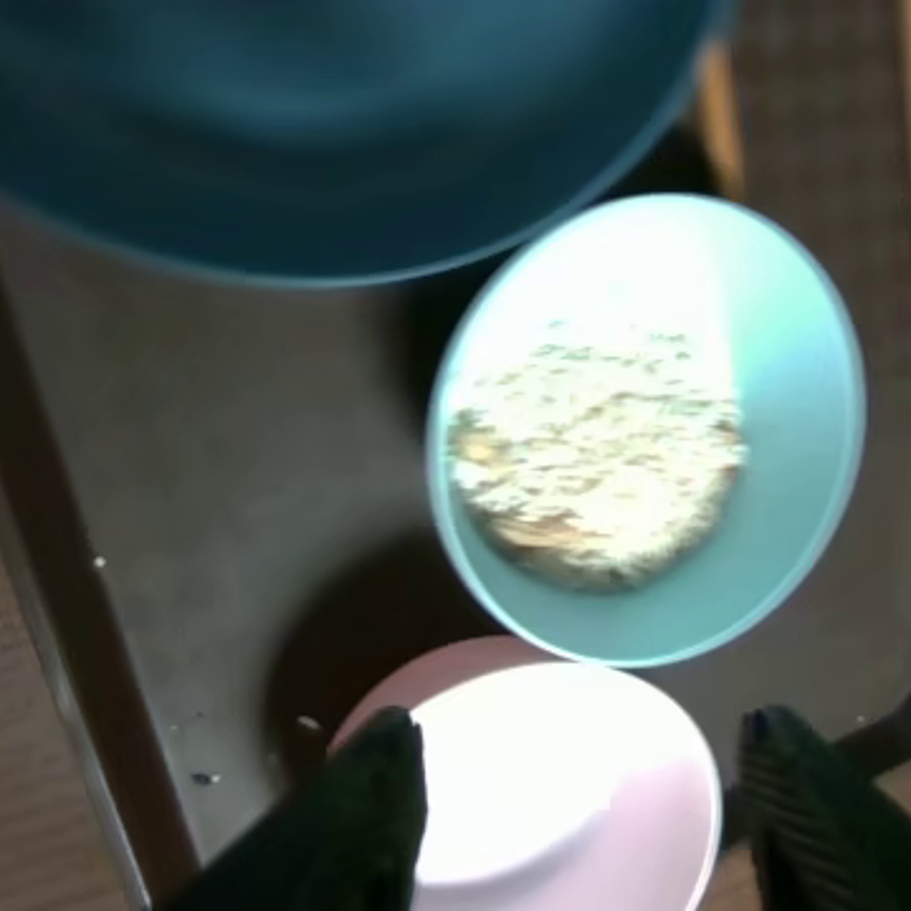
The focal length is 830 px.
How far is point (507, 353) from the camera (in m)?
0.219
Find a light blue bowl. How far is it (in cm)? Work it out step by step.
Pixel: (684, 249)
Opposite edges: (646, 198), (646, 664)
Size in pixels = 664 - 198 = 466 px
Real size ~ 11.8 cm
Depth = focal length * real size / size in pixels = 830 * 11.8 / 466 = 21.0 cm
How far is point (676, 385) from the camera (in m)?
0.243
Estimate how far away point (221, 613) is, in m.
0.218
